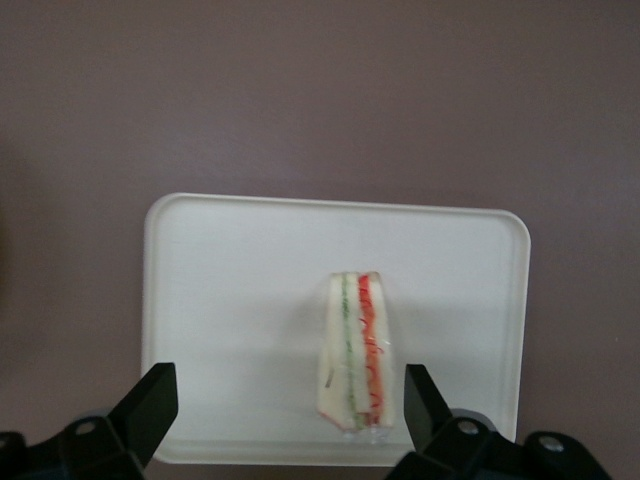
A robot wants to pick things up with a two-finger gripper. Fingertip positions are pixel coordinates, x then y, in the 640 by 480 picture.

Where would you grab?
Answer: [[312, 338], [398, 341]]

